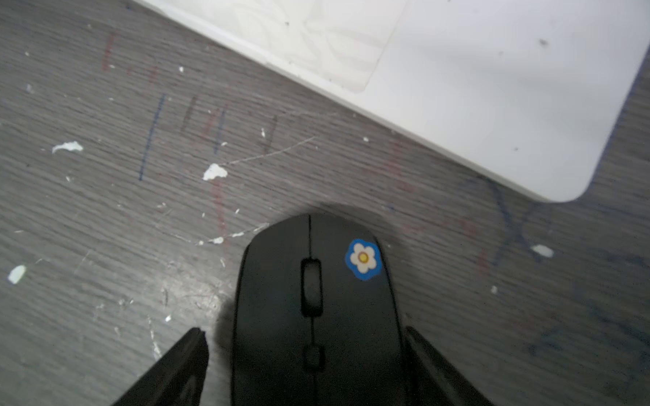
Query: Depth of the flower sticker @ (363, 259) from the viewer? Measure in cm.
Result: 8.8 cm
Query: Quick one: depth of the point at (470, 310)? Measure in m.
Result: 0.102 m
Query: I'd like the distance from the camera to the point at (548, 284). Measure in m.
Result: 0.103 m
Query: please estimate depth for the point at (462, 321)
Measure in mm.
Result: 102 mm
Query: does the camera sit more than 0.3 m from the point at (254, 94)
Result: no
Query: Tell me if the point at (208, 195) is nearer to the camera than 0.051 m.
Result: no
